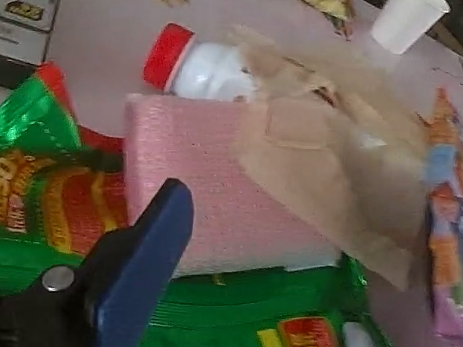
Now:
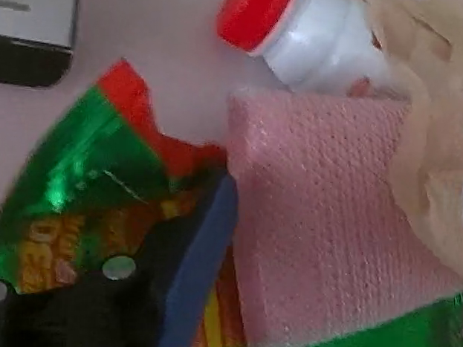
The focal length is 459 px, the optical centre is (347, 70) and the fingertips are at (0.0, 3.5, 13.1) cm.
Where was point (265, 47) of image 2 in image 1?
[170, 82]
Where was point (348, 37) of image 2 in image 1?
[224, 68]
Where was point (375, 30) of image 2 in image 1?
[244, 62]
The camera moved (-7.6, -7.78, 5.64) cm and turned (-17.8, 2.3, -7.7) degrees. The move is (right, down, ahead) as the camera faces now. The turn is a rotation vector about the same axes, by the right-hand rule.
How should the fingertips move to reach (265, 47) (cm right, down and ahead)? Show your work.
Match in image 1: (170, 82)
Lens distortion: noticeable, but triangulation still works here
Corrected for the turn = (170, 82) rotated by (17.8, -2.3, 7.7) degrees = (149, -92)
Disparity in y = -92 - 47 = -139 px
Pixels from centre = -92 - 70 = -162 px
Depth = (focal length · move down - pixels from centre · move ahead) / disparity = (459 · (-7.78) - (-162) · 5.64) / (-139) = (-3571.02 - (-913.68)) / (-139) = -2657.34 / (-139) = 19.1 cm
Right of the camera = (x - centre x) · depth / focal length = (265 - 347) · 19.1 / 459 = -3.4 cm
Down from the camera = (y - centre y) · depth / focal length = (47 - 70) · 19.1 / 459 = -1.0 cm
Offset = (right, down, depth) - fingertips = (-3.4, -1.0, 19.1) - (0.0, 3.5, 13.1) = (-3.4, -4.5, 6.0) cm
Would the fingertips close on that exact spot? no
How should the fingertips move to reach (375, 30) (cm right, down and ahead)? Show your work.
Match in image 1: (244, 62)
Lens distortion: small
Corrected for the turn = (244, 62) rotated by (17.8, -2.3, 7.7) degrees = (230, -103)
Disparity in x = 230 - 375 = -145 px
Pixels from centre = 230 - 347 = -117 px
Depth = (focal length · move right - pixels from centre · move ahead) / disparity = (459 · (-7.6) - (-117) · 5.64) / (-145) = (-3488.4 - (-659.88)) / (-145) = -2828.52 / (-145) = 19.5 cm
Right of the camera = (x - centre x) · depth / focal length = (375 - 347) · 19.5 / 459 = 1.2 cm
Down from the camera = (y - centre y) · depth / focal length = (30 - 70) · 19.5 / 459 = -1.7 cm
Offset = (right, down, depth) - fingertips = (1.2, -1.7, 19.5) - (0.0, 3.5, 13.1) = (1.2, -5.2, 6.4) cm
Would the fingertips close on that exact spot? no
